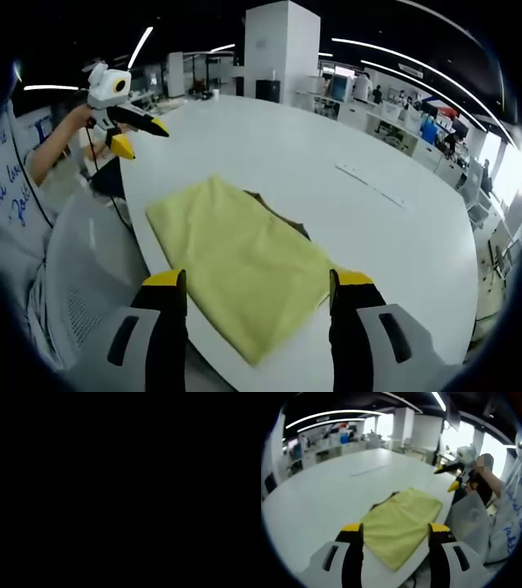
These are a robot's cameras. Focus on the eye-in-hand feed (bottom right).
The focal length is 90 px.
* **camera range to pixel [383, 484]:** 49.0 centimeters
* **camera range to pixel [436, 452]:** 94.3 centimeters
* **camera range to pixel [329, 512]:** 28.0 centimeters
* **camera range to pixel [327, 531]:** 21.2 centimeters
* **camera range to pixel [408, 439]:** 372.5 centimeters
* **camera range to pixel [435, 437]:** 373.2 centimeters
